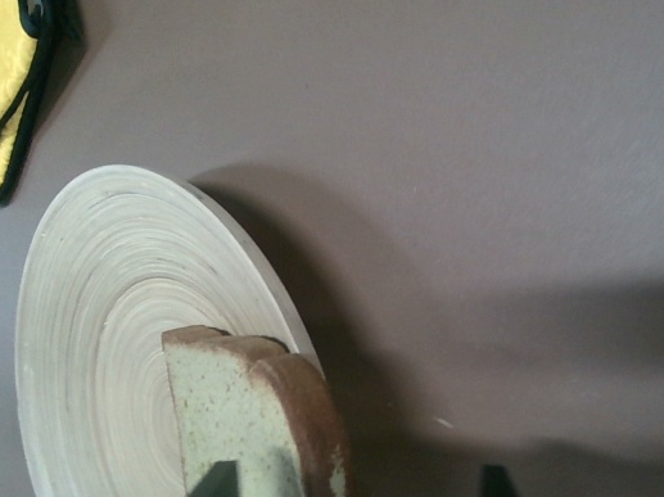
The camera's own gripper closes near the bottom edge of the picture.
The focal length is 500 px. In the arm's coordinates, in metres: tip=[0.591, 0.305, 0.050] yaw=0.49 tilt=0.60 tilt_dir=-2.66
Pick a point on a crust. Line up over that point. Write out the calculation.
Crust: pixel (319, 480)
Spot straight below the gripper: (440, 434)
Offset right in the picture ≈ -0.012 m
Offset up in the picture ≈ 0.002 m
Picture right, in the arm's axes = (cos(yaw), sin(yaw)) = (cos(0.49), sin(0.49)) = (0.882, 0.471)
Picture up, in the arm's axes = (-sin(yaw), cos(yaw)) = (-0.471, 0.882)
Move = offset right * picture right + offset up * picture up = -0.012 * (0.882, 0.471) + 0.002 * (-0.471, 0.882) = (-0.012, -0.004) m
New position = tip + move = (0.591, 0.305) + (-0.012, -0.004) = (0.579, 0.301) m
Distance to move = sqrt((-0.012)^2 + (-0.004)^2) = 0.013 m
Lined up to begin with (within 0.02 m)? 0.013 < 0.02, so yes
